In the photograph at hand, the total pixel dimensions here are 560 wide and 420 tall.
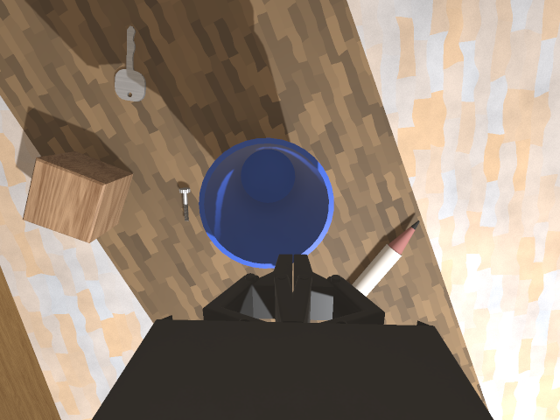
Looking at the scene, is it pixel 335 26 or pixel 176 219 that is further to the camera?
pixel 176 219

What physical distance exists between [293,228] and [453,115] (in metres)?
0.179

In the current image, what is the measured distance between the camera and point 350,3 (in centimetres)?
24.8

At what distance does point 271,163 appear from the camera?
27.6 cm

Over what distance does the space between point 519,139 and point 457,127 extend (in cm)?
5.9

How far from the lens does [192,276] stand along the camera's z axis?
30.8cm

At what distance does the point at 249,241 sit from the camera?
0.698 ft

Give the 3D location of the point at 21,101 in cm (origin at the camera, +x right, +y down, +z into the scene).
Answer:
(-21.5, -9.0, 26.0)

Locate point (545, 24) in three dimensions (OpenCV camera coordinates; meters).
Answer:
(0.218, -0.152, 0.257)

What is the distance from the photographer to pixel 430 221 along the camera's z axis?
301 mm

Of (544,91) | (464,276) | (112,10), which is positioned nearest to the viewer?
(112,10)

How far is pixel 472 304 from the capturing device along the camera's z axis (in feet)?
1.074

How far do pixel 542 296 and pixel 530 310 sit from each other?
0.061ft

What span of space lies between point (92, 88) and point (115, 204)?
3.82 inches

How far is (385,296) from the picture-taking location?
1.053ft

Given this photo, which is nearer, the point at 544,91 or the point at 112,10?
the point at 112,10

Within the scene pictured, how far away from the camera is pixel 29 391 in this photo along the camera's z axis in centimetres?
116.0
